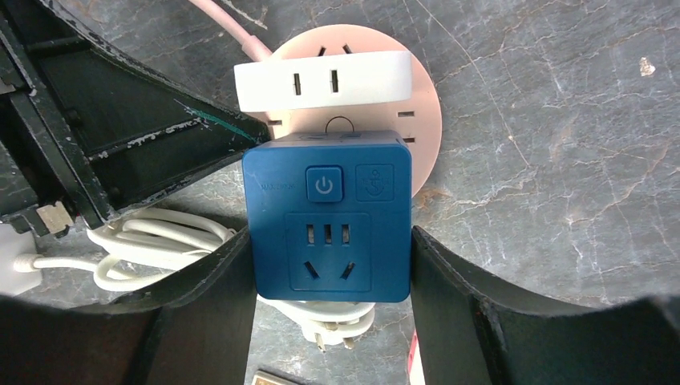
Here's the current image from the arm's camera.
(1) Would you say the socket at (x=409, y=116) is to the left of my fingertips?
Solution: no
(2) Is it the white adapter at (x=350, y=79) or the blue cube plug that is farther from the gripper's fingertips?
Solution: the white adapter
(3) If the blue cube plug were slid to the socket, which way would it move in the image, down or up?
Solution: up
